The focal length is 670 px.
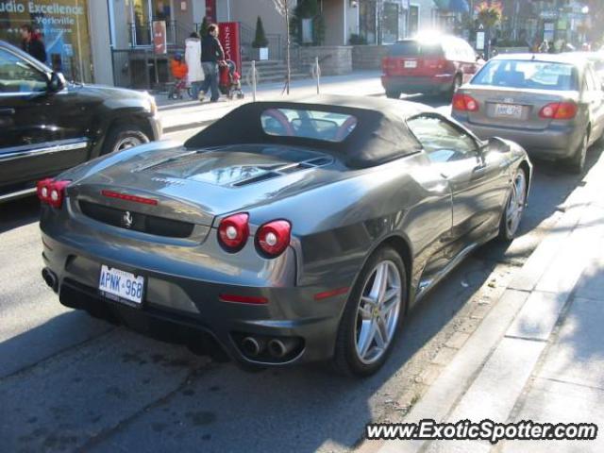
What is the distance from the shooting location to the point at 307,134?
4238 millimetres

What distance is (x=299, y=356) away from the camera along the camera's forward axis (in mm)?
3150

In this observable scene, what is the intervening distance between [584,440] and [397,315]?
1184 mm

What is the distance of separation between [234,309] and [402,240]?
1167 mm

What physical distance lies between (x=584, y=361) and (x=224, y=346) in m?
2.04

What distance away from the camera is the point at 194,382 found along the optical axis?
3.60 meters

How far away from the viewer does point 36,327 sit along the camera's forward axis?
419 cm

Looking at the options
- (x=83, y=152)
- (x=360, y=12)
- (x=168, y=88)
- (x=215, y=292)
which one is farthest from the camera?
(x=360, y=12)

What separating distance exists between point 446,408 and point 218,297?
126 centimetres

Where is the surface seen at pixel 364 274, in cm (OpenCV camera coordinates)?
(32, 24, 338)

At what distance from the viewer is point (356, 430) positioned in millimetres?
3205

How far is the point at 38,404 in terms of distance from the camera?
3.33 metres

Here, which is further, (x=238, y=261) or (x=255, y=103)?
(x=255, y=103)

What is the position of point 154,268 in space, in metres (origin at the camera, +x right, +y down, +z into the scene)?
(-0.69, 0.20, 3.16)

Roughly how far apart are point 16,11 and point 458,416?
1670cm

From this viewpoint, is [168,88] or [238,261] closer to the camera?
[238,261]

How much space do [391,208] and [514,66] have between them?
21.8ft

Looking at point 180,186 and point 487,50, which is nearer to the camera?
point 180,186

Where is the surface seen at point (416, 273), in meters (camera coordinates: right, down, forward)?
(0.68, 0.28, 3.97)

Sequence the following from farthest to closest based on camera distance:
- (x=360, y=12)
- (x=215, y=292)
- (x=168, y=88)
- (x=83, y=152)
(x=360, y=12)
(x=168, y=88)
(x=83, y=152)
(x=215, y=292)

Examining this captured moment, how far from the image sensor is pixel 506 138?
28.5 feet

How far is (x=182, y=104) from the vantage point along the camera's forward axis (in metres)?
16.7

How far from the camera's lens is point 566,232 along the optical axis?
6.25m
